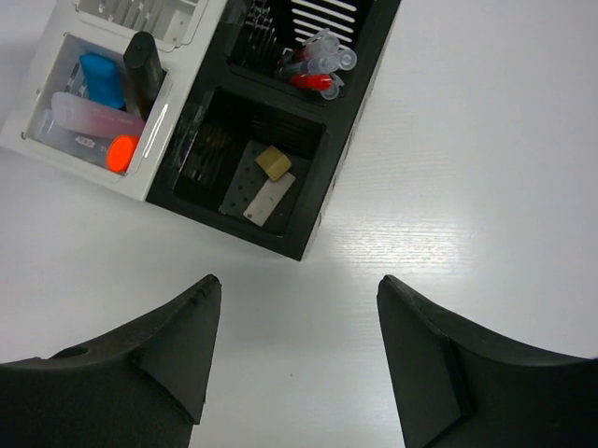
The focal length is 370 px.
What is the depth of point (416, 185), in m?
0.352
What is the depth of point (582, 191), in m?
0.344
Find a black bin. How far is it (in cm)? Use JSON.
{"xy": [241, 111], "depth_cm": 26.3}
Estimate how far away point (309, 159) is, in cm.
32.7
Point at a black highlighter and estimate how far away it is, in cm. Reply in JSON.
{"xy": [146, 75], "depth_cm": 20.7}
